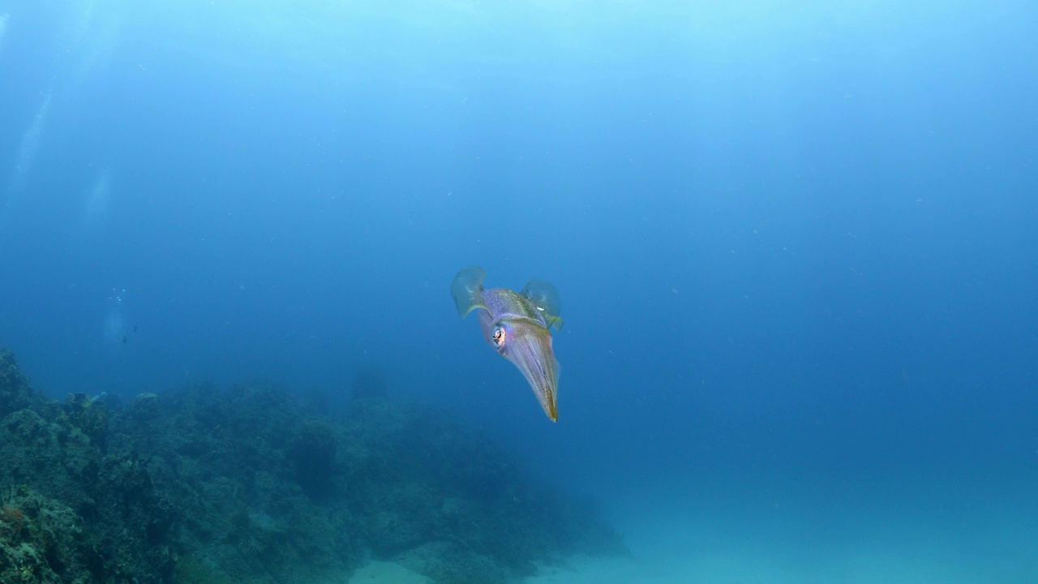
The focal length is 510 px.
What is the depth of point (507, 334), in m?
1.133
